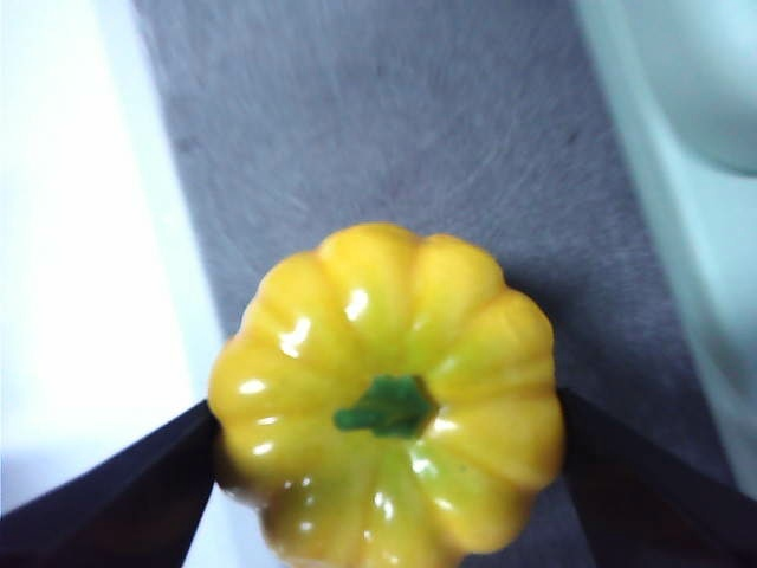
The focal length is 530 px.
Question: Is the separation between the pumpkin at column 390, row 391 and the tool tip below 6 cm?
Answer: yes

